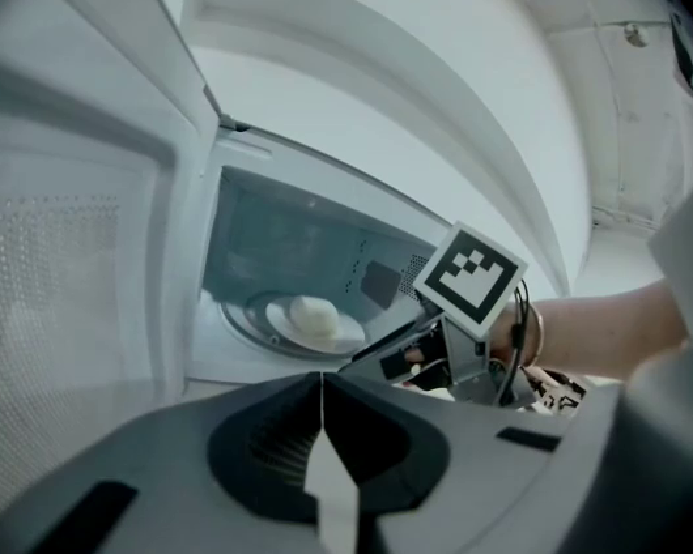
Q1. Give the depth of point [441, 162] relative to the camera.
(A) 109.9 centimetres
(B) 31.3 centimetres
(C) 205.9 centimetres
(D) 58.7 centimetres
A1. D

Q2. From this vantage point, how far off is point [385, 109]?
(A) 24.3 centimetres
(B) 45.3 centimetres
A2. B

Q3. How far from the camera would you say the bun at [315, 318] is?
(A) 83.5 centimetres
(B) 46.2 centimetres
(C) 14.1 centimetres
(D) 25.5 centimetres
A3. D

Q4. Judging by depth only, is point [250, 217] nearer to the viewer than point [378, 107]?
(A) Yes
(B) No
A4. A

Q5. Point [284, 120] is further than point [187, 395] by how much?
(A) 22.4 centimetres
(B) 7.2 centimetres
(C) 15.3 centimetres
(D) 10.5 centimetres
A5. A

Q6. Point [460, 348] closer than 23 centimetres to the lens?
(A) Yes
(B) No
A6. A

